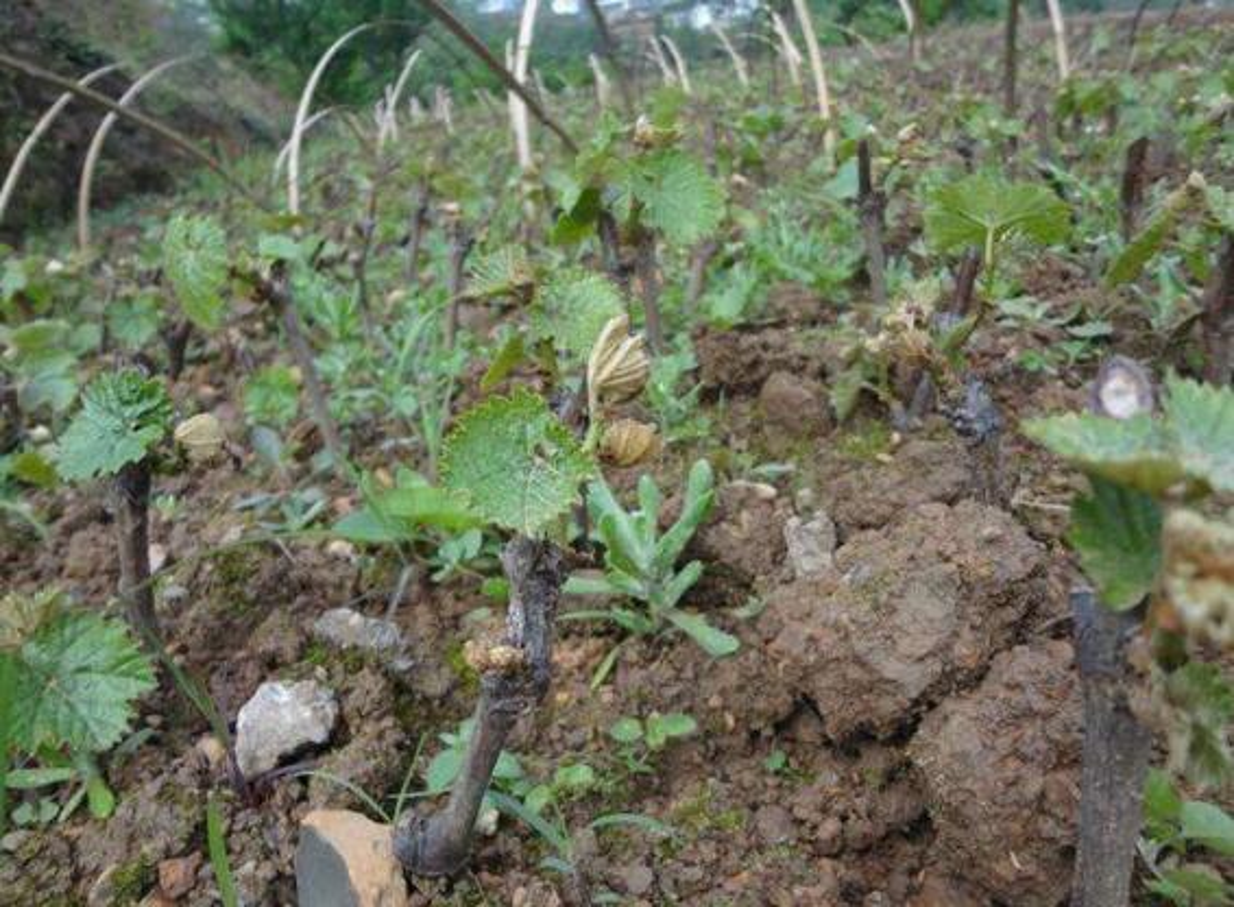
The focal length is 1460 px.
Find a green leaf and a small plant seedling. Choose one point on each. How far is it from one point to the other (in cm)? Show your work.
Green leaf: pixel (1110, 448), depth ≈ 35.3 cm
Small plant seedling: pixel (650, 563), depth ≈ 57.2 cm
Difference in the image plane ≈ 11.5 cm
Depth difference = 57.2 − 35.3 = 21.9 cm
Total distance = √(difference in the image plane² + depth difference²) = √(11.5² + 21.9²) = 24.7 cm
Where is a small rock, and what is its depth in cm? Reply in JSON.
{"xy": [282, 722], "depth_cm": 54.9}
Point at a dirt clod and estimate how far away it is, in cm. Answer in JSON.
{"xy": [903, 615], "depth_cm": 51.0}
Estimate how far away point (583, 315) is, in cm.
48.4
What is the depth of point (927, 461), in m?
0.618
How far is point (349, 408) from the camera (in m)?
0.801
